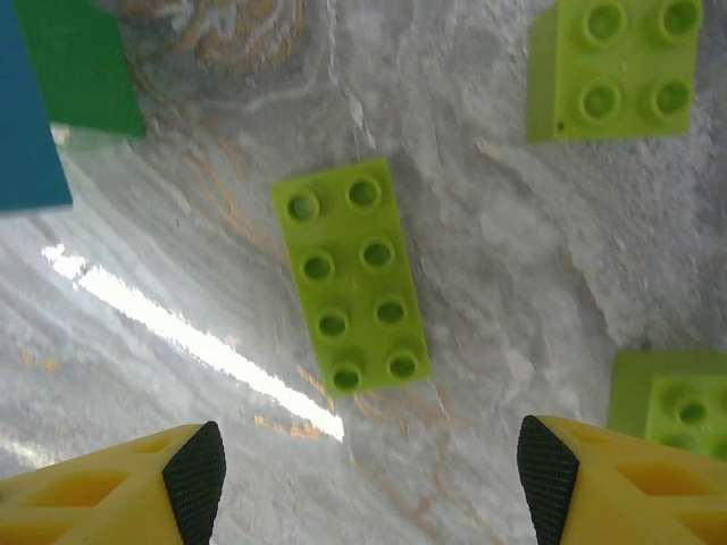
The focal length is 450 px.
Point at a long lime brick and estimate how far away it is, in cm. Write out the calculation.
Location: (352, 279)
Edge pixels: (327, 169), (378, 387)
Span in pixels = √((378 − 327)² + (387 − 169)²) = 224 px
True span ≈ 6.1 cm
Depth = focal length × true span ÷ span in pixels = 450 × 6.1 ÷ 224 = 12.3 cm
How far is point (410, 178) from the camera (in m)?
0.12
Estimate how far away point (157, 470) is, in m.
0.07
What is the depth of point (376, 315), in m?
0.12
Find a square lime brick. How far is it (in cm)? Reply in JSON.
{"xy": [619, 68], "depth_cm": 10.0}
